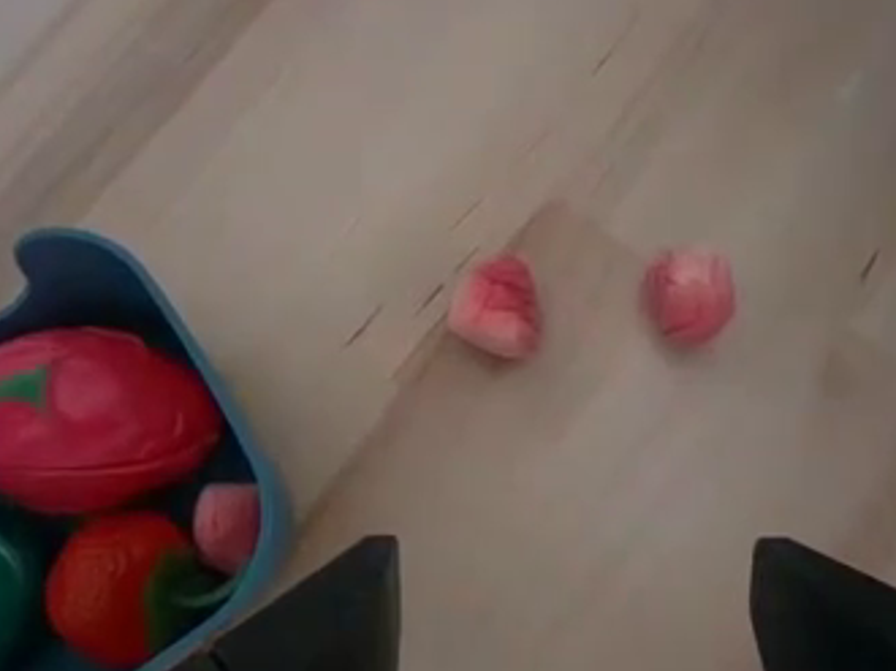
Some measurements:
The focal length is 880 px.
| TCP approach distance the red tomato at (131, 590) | 9.4 centimetres |
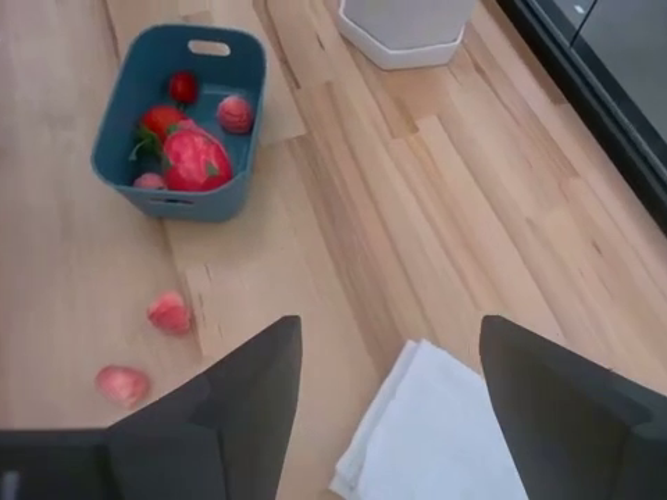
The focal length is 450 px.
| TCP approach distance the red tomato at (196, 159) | 22.7 centimetres |
